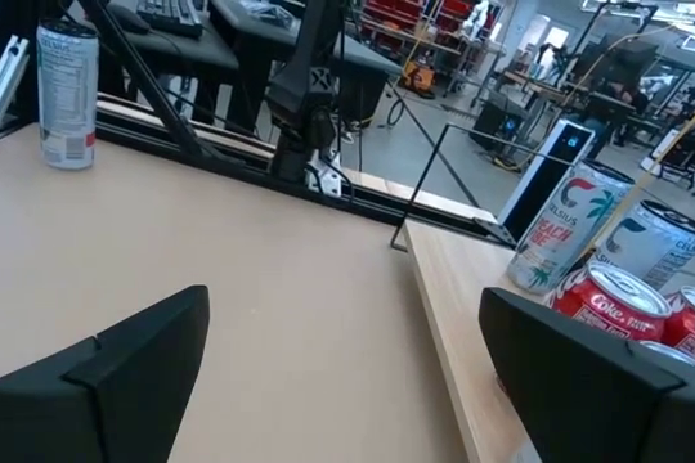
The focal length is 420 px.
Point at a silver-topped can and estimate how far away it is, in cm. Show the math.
Location: (583, 201)
Edges: (520, 286), (609, 167)
Span in pixels = sqrt((609 - 520)^2 + (286 - 167)^2) = 149 px
Real span ≈ 15.8 cm
Depth = focal length * real span / span in pixels = 420 * 15.8 / 149 = 44.5 cm
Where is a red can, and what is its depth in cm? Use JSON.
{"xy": [601, 295], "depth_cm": 27.4}
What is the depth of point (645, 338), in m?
0.27
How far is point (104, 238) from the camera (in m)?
0.42
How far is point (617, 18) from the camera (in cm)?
395.1
